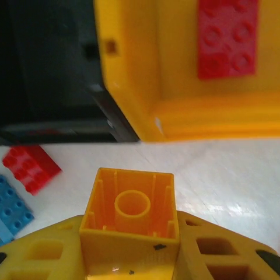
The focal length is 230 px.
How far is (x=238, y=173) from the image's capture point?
0.576 ft

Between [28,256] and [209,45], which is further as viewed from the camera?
[209,45]

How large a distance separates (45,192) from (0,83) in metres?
0.117

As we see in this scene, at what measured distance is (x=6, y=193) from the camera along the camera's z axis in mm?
231

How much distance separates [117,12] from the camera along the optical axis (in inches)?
3.57

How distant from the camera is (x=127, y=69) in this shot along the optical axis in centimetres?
9.8

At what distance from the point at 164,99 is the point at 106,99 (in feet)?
0.227

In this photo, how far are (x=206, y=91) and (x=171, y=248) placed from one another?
0.119m

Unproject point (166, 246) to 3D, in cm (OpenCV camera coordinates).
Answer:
(0.8, 3.2, 7.0)

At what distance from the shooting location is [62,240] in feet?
0.226

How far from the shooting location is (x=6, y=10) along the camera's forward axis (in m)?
0.177

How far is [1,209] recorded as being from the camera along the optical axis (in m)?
0.222

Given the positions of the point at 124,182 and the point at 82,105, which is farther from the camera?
the point at 82,105

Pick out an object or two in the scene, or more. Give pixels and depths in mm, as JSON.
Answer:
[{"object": "red brick", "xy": [227, 37], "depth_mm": 138}, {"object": "yellow-orange brick", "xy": [130, 210], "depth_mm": 89}, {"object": "yellow-orange bin", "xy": [127, 76], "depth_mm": 99}]

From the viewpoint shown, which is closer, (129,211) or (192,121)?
(129,211)

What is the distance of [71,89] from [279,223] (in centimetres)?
19.3

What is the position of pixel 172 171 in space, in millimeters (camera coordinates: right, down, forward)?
(26, 26, 189)

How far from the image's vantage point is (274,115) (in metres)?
0.119
